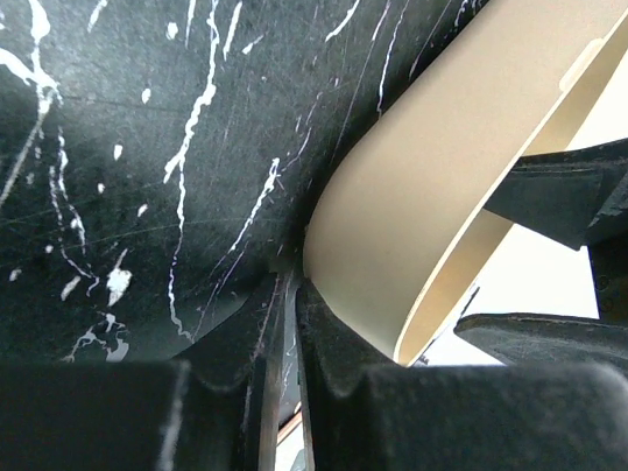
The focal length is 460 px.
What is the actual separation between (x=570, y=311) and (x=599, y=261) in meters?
0.60

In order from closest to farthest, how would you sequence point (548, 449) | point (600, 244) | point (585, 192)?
point (548, 449), point (585, 192), point (600, 244)

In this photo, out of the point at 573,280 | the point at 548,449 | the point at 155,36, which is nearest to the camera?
the point at 548,449

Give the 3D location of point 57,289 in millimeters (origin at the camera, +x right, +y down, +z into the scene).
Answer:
(-46, 10, 81)

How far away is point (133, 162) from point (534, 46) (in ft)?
0.41

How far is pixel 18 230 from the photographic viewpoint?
0.07m

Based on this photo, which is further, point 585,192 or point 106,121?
point 585,192

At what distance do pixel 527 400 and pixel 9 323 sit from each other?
80mm

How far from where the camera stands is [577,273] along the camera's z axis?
69.7cm

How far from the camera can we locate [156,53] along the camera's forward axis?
0.07m

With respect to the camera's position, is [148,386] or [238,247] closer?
[148,386]

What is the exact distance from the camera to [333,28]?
104 mm

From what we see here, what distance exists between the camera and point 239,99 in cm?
9.2

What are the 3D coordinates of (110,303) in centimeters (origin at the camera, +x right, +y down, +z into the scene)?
(-4.3, 1.4, 9.4)

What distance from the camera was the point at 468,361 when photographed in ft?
2.76

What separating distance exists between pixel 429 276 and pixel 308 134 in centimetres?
4.9

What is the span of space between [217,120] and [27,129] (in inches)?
1.43

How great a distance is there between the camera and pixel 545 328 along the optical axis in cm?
13.8

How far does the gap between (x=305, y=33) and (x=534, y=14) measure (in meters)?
0.09

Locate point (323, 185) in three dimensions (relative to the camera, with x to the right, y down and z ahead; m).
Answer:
(0.003, -0.015, 0.143)

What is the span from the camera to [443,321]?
0.20 m

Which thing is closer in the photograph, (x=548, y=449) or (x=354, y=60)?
(x=548, y=449)

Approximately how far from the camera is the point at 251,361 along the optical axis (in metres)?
0.08
